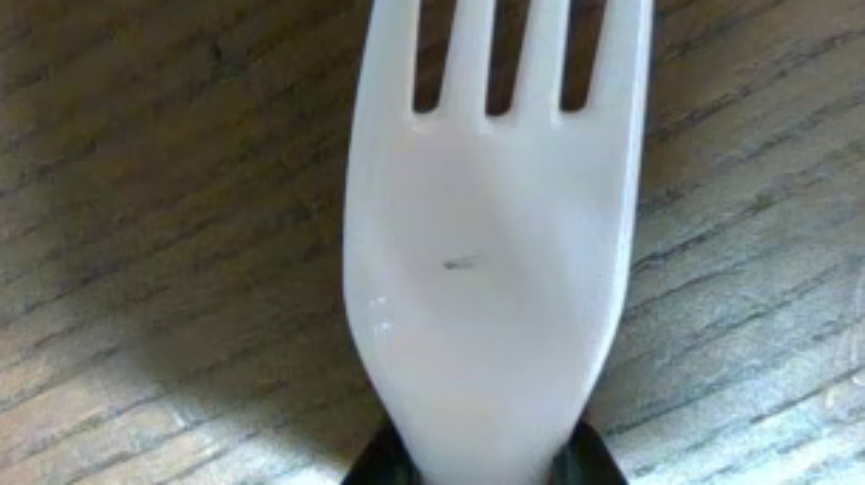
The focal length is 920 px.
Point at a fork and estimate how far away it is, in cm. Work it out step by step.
Pixel: (489, 194)
Edge pixels: (345, 237), (627, 263)
Size in the image = √((627 − 345)² + (263 − 237)²) = 283 px
True size ≈ 2.6 cm
Depth = focal length × true size ÷ size in the image = 920 × 2.6 ÷ 283 = 8.5 cm
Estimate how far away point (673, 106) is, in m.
0.082
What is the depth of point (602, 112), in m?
0.081
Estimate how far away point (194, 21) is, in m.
0.079
